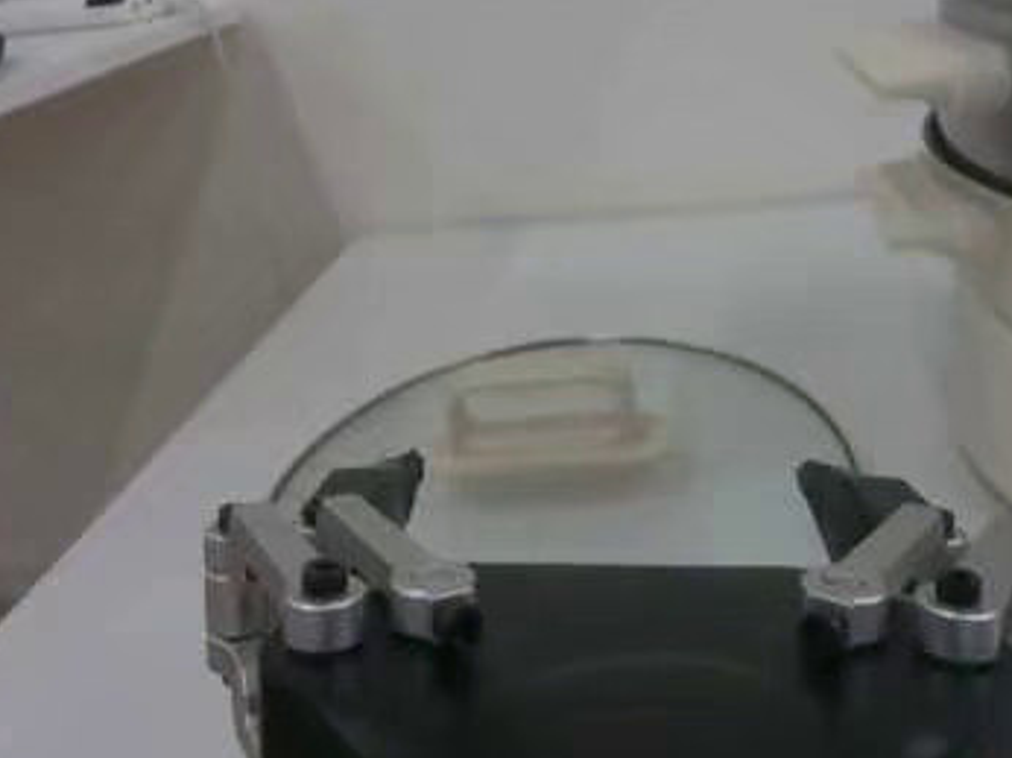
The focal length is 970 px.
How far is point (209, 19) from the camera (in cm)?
73.8
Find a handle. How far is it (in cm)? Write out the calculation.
Location: (919, 62)
Opposite edges: (849, 68), (1010, 68)
Apparent span = 1010 - 849 = 161 px
Physical span ~ 5.5 cm
Distance from the camera = focal length * physical span / apparent span = 970 * 5.5 / 161 = 33.1 cm
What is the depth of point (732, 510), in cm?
43.9
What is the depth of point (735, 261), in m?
0.670
